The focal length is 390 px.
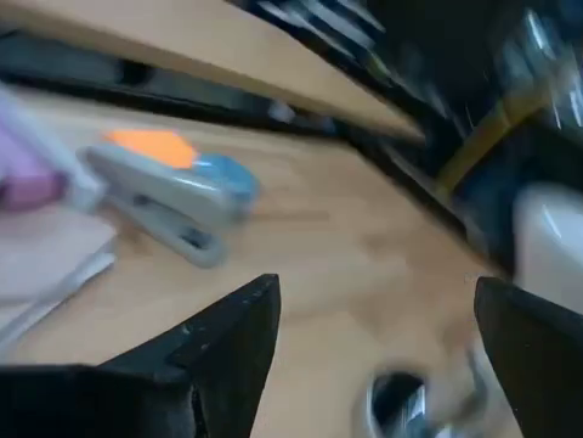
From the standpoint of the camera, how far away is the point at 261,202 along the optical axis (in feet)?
1.328

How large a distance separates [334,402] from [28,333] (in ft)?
0.557

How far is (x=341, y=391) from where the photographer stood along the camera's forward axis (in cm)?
25.5

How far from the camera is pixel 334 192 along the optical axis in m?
0.505

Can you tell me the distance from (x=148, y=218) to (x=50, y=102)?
0.170 m

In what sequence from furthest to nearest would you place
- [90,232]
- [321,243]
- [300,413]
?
1. [321,243]
2. [90,232]
3. [300,413]

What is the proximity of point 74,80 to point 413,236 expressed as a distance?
415mm

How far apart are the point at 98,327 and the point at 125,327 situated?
0.013 meters

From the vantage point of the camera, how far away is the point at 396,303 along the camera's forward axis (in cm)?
36.3

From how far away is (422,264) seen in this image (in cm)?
45.0

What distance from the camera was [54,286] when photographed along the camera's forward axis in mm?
218

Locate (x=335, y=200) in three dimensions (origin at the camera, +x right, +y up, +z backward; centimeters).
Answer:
(5.6, 2.3, -49.0)

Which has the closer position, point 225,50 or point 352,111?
point 225,50

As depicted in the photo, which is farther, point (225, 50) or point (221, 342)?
point (225, 50)

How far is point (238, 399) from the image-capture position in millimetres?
77

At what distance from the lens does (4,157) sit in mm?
247

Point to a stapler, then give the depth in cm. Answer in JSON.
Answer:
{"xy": [164, 201], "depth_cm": 30.2}

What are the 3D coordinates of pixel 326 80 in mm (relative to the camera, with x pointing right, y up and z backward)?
(73, 285, -814)
